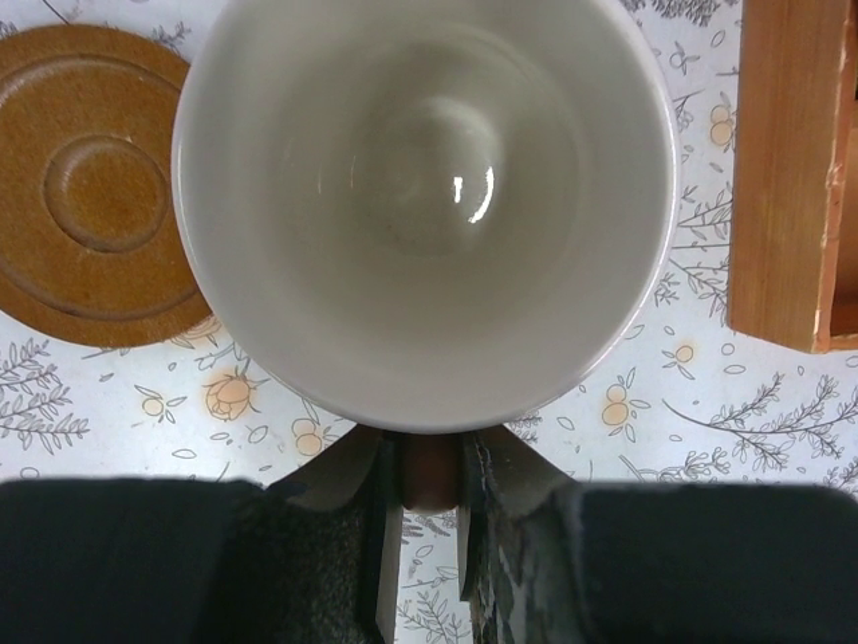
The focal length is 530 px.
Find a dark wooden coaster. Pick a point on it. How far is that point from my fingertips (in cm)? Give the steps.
Where the fingertips would meet: pixel (431, 393), depth ≈ 14.9 cm
Dark wooden coaster: pixel (94, 264), depth ≈ 18.8 cm
Ahead = object depth − fingertip depth = 18.8 − 14.9 = 3.9 cm
Right of the fingertips ≈ -12.2 cm
Down from the fingertips ≈ -4.1 cm
Distance = √(ahead² + right² + down²) = √(3.9² + (-12.2)² + (-4.1)²) = 13.4 cm
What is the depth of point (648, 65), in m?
0.09
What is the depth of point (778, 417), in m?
0.26
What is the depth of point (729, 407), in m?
0.25
